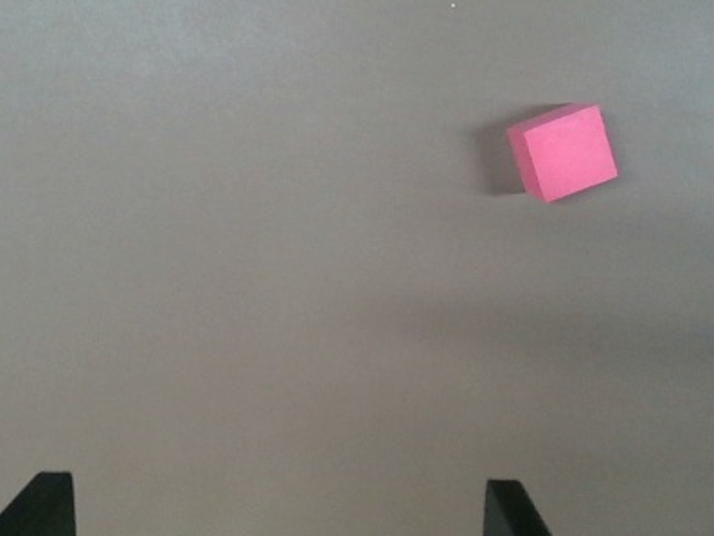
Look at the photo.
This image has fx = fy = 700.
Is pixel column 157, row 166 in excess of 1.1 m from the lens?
No

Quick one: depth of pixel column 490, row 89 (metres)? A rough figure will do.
0.59 m

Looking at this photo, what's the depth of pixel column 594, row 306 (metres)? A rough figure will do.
0.64 m

